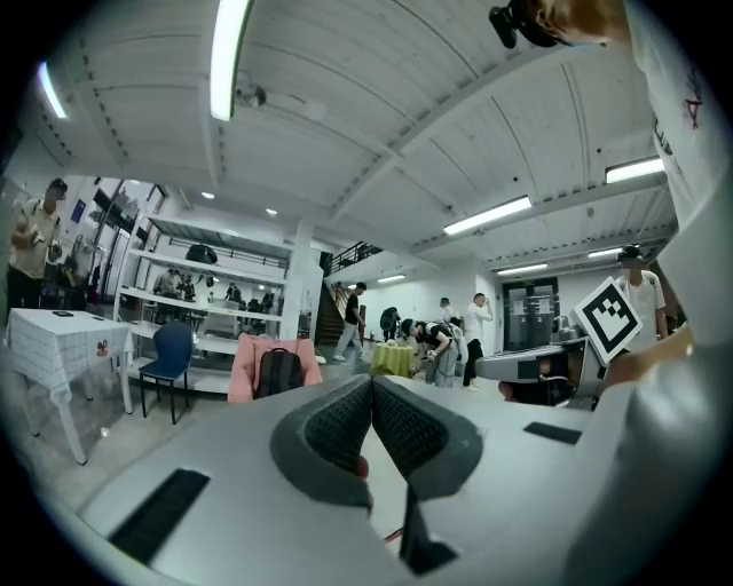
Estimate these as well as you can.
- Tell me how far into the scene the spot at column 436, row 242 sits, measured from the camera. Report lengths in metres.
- Roughly 3.43 m.
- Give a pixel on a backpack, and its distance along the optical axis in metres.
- column 277, row 372, 1.04 m
